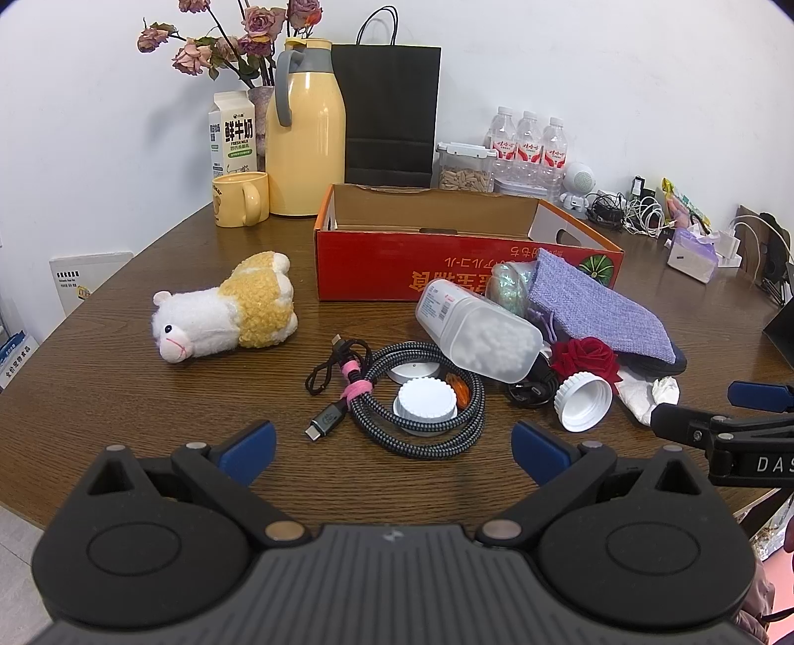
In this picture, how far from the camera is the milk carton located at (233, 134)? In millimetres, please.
565 mm.
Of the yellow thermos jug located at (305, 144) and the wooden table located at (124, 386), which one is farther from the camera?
The yellow thermos jug.
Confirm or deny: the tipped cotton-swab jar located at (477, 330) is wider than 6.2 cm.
No.
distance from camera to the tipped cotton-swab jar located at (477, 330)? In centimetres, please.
22.6 cm.
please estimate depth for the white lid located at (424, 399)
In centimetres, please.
22.8 cm.
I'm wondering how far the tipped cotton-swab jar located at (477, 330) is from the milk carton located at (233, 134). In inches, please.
23.8 in.
